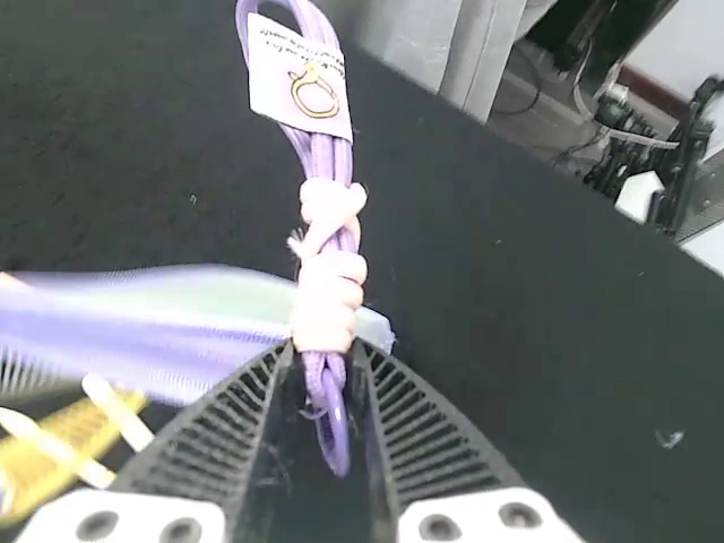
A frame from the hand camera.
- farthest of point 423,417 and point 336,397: Point 336,397
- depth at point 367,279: 38.0 centimetres
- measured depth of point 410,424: 9.9 centimetres
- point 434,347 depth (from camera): 37.1 centimetres
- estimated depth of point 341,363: 12.9 centimetres
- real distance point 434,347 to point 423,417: 27.6 centimetres
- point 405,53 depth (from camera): 66.5 centimetres
